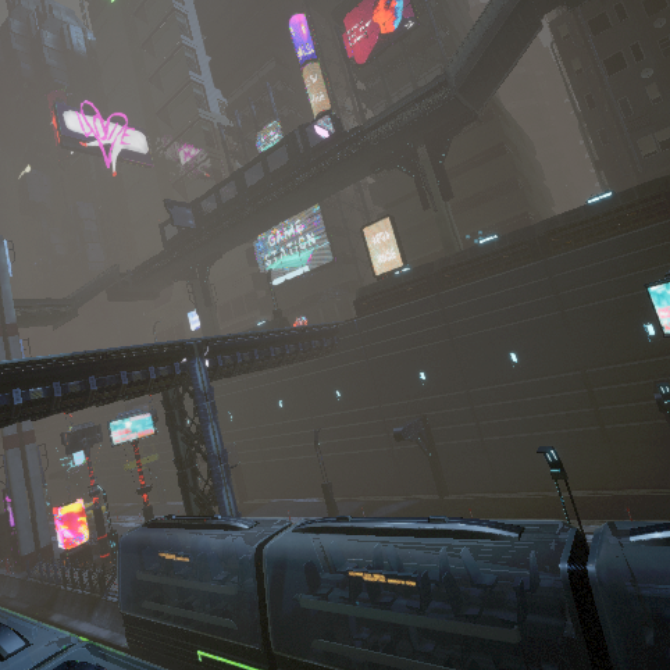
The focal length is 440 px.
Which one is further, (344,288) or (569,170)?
(569,170)

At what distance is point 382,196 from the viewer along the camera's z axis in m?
40.6

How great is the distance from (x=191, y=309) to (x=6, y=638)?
2228 inches

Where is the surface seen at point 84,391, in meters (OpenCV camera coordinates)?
(-9.90, 2.18, 16.80)

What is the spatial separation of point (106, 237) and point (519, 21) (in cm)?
7145

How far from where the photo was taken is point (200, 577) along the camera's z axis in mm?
15530

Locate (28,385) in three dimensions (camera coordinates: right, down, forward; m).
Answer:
(-11.11, 1.81, 15.25)

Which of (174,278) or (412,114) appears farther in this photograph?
(174,278)

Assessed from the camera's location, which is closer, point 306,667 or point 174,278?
point 306,667

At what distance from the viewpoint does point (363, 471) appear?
3203cm

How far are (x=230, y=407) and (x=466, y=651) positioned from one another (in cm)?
3011

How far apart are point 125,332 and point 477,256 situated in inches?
2546

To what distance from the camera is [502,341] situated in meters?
26.0

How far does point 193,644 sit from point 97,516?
1867 centimetres

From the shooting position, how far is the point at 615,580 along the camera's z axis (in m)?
9.68

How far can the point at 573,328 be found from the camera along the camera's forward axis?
24.2 metres

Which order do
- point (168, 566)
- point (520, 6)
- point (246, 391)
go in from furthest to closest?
point (246, 391) → point (520, 6) → point (168, 566)

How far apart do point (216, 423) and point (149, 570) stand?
6574 mm

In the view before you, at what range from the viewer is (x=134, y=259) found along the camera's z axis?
75.7 meters

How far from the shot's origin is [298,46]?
4982cm

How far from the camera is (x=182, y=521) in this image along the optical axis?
16457 millimetres

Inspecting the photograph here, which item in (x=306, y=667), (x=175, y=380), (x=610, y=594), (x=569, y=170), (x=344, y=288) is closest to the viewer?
(x=610, y=594)

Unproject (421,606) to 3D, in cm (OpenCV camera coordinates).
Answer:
(189, 609, 1069)
